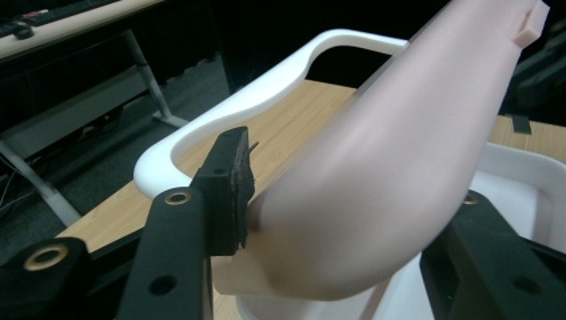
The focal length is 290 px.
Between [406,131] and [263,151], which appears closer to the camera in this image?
[406,131]

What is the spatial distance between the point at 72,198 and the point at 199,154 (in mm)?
1304

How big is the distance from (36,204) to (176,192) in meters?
1.84

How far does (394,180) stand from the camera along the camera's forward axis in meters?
0.07

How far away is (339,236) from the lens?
0.07 m

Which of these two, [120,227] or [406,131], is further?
[120,227]

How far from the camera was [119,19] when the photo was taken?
104.2 cm

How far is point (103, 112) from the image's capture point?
4.972ft

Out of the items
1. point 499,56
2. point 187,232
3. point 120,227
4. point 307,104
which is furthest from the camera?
point 307,104

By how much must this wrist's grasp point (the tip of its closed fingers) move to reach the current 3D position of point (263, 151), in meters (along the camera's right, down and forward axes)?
(-0.038, -0.011, 0.382)

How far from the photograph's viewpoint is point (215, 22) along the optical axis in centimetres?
127.5

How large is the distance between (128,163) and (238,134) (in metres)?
1.69

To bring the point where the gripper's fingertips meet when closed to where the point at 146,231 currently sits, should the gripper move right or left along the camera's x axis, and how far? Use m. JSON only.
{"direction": "left", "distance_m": 0.036}

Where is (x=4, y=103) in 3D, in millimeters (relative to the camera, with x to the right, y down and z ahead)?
(-1316, -270, 1361)

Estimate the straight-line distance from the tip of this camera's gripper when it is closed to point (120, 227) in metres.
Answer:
0.39

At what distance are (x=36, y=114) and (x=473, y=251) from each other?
1943mm

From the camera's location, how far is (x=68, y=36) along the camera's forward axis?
962mm

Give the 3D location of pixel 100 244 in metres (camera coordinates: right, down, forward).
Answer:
(-0.244, 0.113, 0.385)

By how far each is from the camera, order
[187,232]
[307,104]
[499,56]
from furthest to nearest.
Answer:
[307,104], [499,56], [187,232]

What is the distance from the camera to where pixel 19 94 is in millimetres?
1403

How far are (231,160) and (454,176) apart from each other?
0.06 metres

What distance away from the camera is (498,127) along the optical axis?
44.0cm

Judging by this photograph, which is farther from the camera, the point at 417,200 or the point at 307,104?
the point at 307,104

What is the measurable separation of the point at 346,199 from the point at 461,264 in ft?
0.09

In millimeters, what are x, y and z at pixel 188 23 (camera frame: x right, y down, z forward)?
(-714, -1037, 2179)

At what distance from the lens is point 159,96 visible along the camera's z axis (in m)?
1.68

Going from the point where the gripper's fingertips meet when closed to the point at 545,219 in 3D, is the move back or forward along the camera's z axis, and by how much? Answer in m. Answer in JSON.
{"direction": "forward", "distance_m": 0.100}
